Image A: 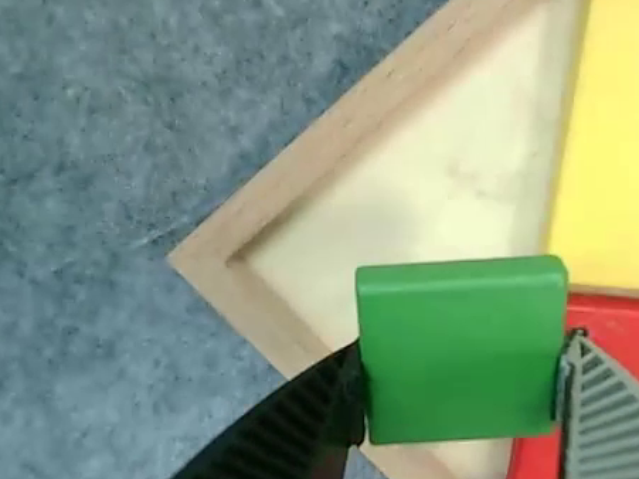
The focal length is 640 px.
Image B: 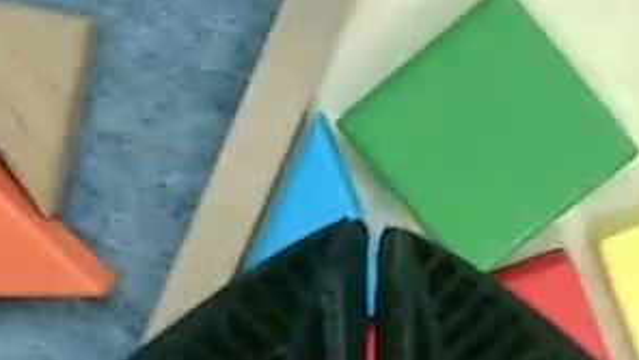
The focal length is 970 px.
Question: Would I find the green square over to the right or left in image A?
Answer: right

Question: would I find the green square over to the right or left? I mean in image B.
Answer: right

